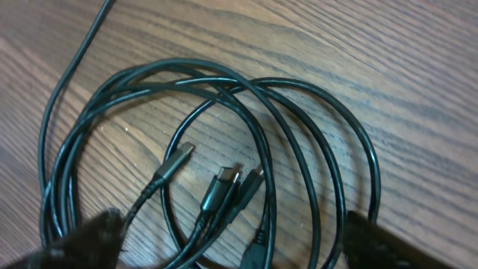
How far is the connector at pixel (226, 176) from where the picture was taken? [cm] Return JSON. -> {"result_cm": 14.7}
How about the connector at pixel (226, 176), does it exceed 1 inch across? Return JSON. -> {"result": false}
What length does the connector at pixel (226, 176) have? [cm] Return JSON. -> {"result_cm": 3.2}
